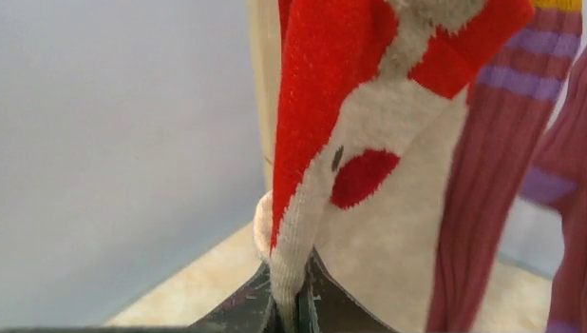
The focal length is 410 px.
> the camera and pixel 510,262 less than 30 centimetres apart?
No
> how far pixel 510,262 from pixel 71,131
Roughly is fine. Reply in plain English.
As the crow flies, pixel 510,262 to pixel 71,131 is 45 centimetres.
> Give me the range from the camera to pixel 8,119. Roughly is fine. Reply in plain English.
In camera coordinates, pixel 8,119 has a depth of 34 centimetres.
